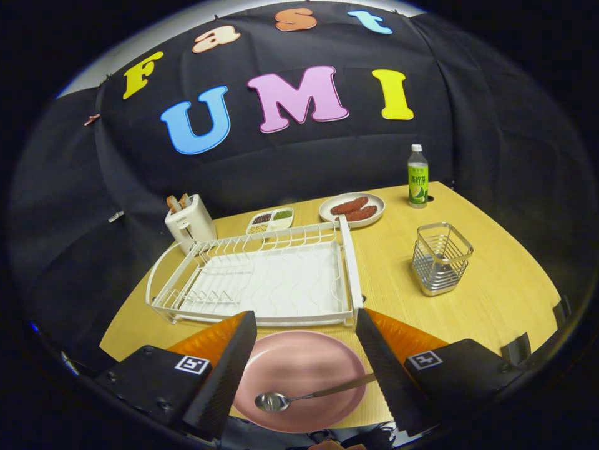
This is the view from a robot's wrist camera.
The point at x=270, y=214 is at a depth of 71.7 centimetres.
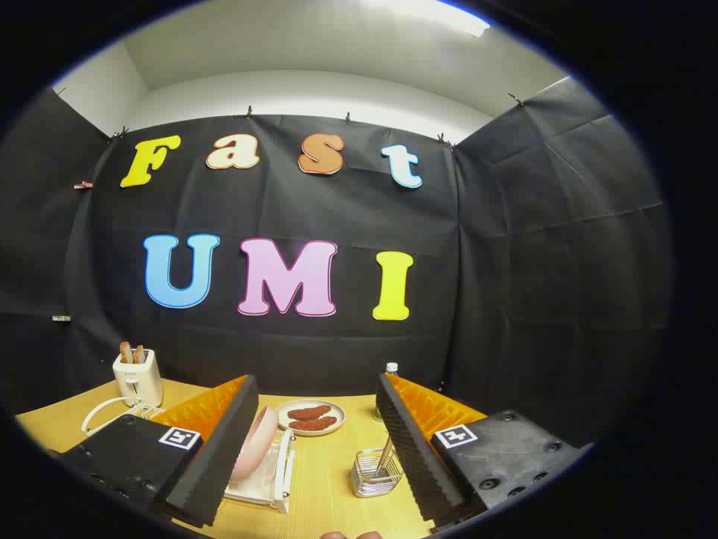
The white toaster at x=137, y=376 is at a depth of 37.7 centimetres.
